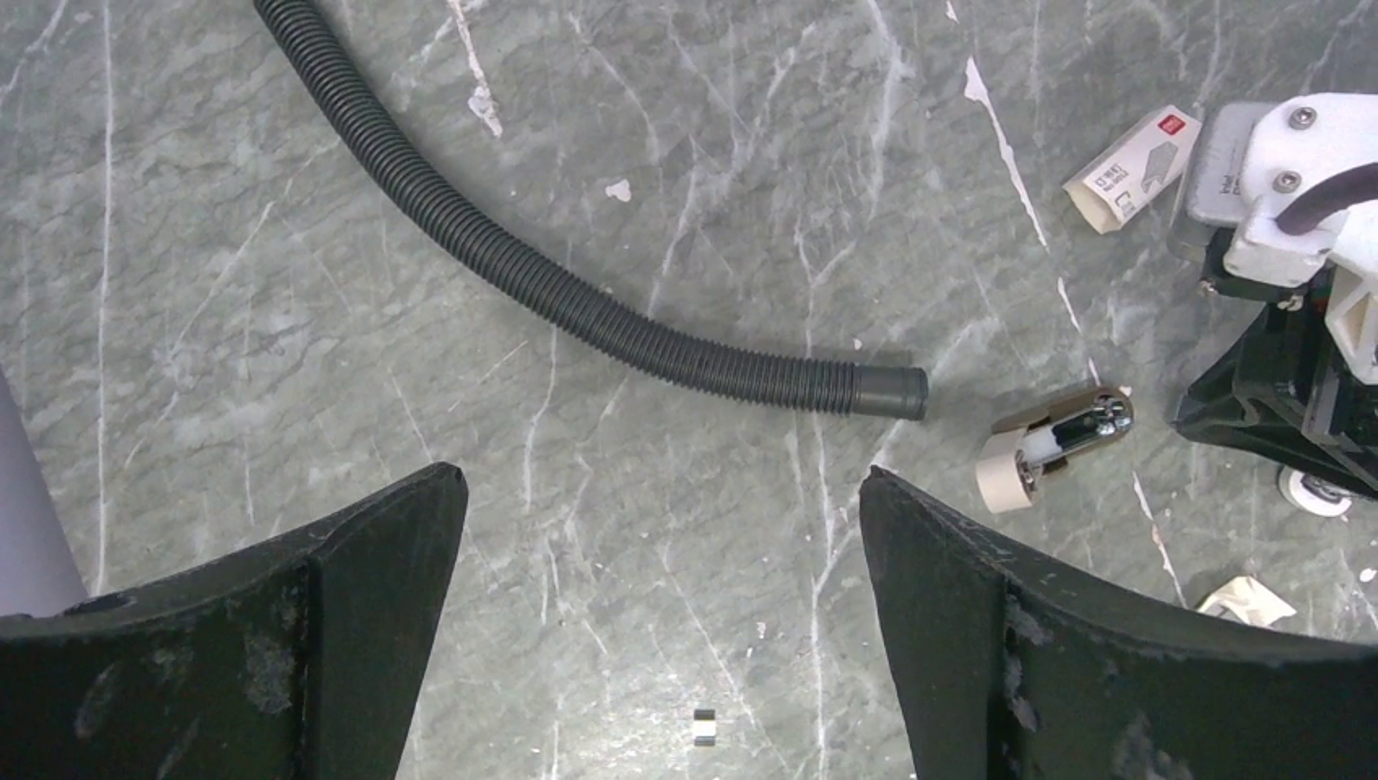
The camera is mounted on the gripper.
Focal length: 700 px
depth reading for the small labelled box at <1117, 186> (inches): 12.3
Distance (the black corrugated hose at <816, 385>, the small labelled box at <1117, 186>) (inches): 6.4
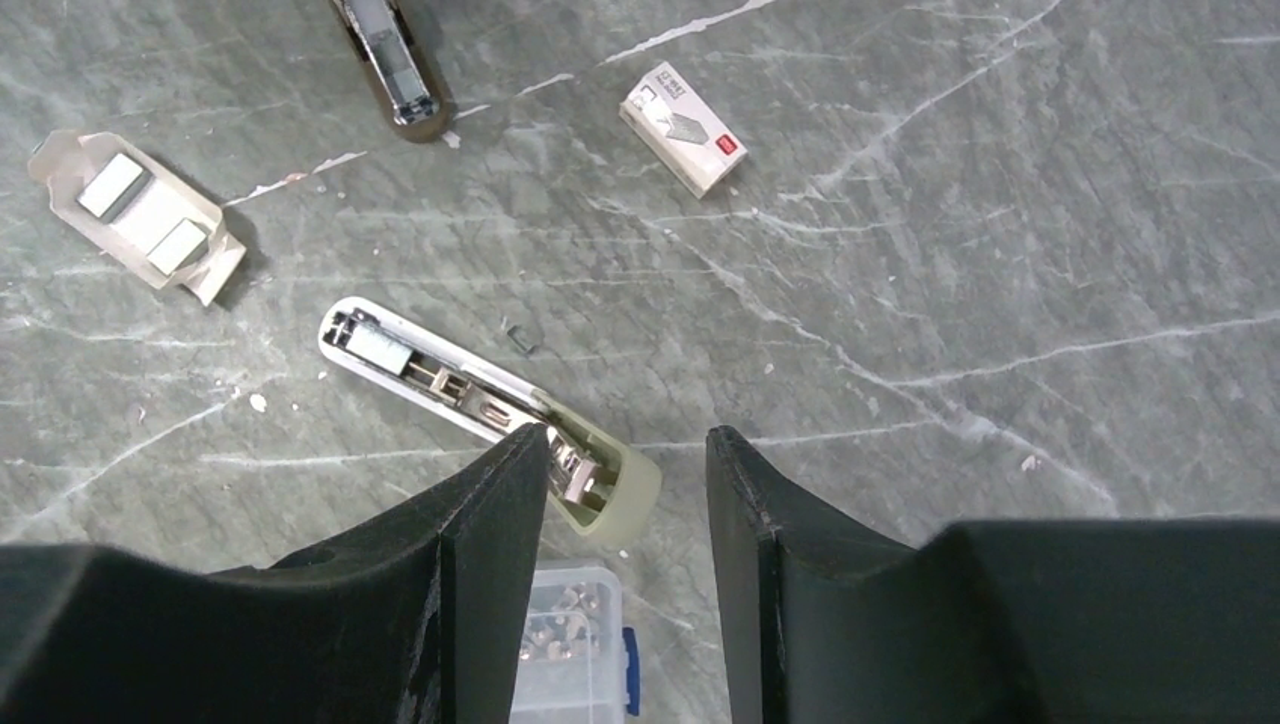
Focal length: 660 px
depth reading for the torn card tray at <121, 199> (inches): 10.7
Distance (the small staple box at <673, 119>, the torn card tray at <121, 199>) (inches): 9.2
